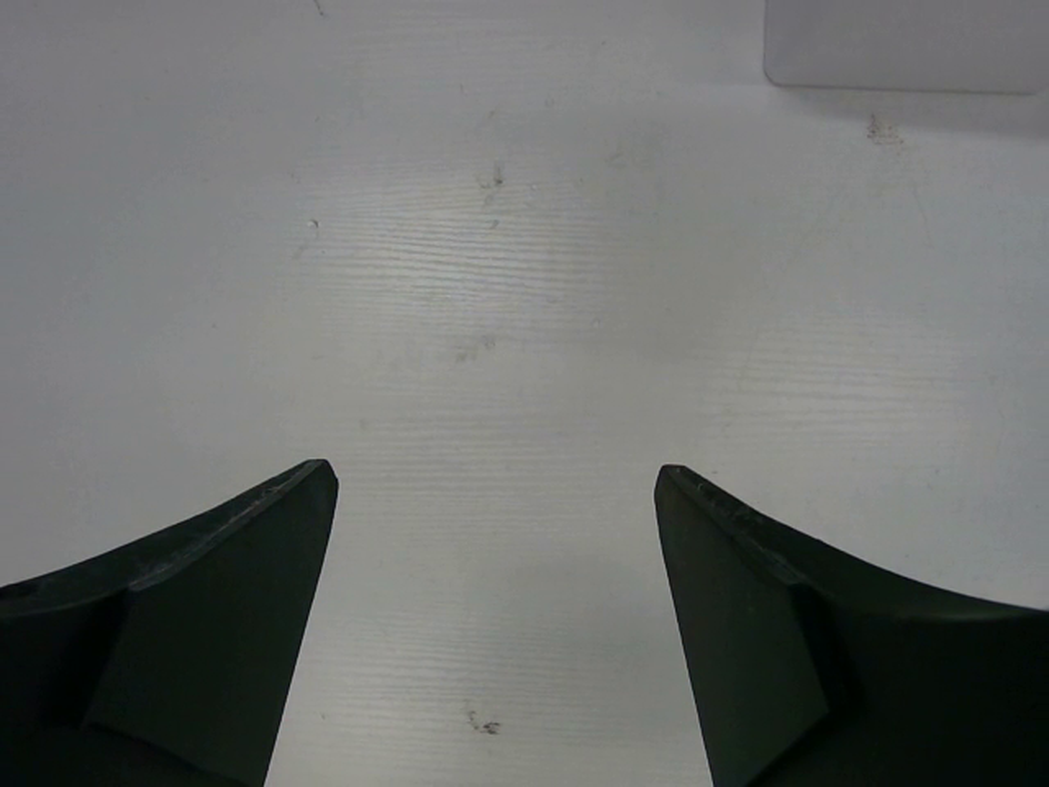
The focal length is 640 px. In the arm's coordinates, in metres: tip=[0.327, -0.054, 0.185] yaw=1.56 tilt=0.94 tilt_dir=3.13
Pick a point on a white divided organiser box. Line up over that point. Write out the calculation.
White divided organiser box: pixel (887, 45)
Where the gripper would land: (507, 457)
Gap right in the image: about 0.165 m
Gap up in the image: about 0.181 m
Image right, in the arm's axes = (cos(yaw), sin(yaw)) = (cos(1.56), sin(1.56)) = (0.011, 1.000)
Image up, in the arm's axes = (-sin(yaw), cos(yaw)) = (-1.000, 0.011)
Move = gap right * image right + gap up * image up = 0.165 * (0.011, 1.000) + 0.181 * (-1.000, 0.011) = (-0.179, 0.167) m
Goal = tip + move = (0.327, -0.054) + (-0.179, 0.167) = (0.148, 0.113) m
Length of the move = sqrt((-0.179)^2 + 0.167^2) = 0.245 m
Lined up to begin with (within 0.02 m)? 0.245 >= 0.02, so no
